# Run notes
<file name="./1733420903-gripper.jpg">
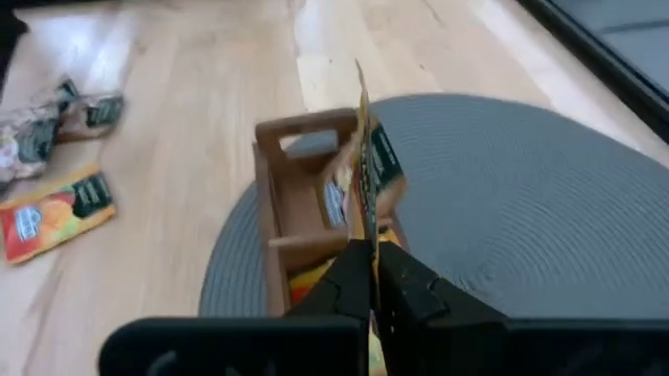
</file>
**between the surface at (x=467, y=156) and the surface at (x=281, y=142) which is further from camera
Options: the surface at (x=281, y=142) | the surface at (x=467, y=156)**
the surface at (x=467, y=156)

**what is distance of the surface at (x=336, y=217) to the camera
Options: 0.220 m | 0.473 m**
0.220 m

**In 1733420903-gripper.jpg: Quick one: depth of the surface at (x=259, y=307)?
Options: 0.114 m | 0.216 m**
0.216 m

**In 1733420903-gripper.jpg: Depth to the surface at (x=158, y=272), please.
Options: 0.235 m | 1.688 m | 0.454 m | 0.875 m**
0.235 m

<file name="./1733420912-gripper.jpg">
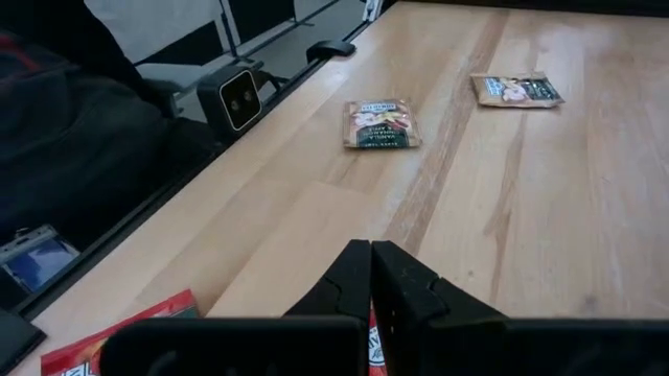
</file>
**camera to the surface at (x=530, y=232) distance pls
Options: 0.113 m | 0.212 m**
0.212 m

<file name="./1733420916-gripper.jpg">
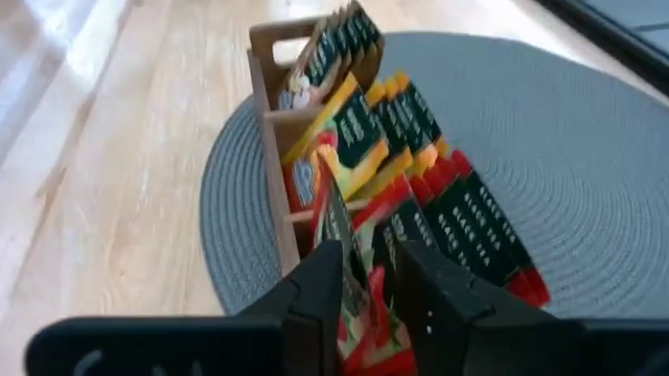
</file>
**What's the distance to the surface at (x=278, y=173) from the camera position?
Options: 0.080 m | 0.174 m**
0.174 m

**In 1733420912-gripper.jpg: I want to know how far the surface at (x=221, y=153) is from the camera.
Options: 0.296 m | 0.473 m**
0.296 m

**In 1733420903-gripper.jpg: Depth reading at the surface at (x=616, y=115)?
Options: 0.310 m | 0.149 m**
0.310 m

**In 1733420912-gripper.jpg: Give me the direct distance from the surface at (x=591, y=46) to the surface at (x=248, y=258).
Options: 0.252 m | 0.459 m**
0.459 m

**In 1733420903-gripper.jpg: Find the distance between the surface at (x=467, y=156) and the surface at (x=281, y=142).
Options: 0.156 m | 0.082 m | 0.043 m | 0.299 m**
0.156 m

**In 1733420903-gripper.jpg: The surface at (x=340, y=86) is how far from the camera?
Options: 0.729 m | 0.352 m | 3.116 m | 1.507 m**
0.352 m

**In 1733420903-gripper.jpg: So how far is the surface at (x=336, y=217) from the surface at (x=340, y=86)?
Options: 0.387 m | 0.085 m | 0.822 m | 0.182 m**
0.182 m

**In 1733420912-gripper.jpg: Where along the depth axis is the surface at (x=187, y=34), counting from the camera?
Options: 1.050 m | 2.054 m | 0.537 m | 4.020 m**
2.054 m

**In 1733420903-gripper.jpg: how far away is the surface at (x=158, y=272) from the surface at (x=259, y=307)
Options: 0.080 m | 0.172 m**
0.080 m

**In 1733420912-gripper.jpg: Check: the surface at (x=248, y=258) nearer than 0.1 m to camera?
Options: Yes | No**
No

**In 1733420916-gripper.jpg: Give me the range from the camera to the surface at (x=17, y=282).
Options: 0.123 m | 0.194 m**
0.194 m

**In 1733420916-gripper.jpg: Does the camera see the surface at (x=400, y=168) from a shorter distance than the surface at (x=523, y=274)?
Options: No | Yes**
No

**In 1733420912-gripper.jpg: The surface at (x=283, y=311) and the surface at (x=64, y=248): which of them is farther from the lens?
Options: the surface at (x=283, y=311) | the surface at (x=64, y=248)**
the surface at (x=64, y=248)

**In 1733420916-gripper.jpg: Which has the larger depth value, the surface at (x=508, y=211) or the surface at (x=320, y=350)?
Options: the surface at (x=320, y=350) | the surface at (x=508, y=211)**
the surface at (x=508, y=211)

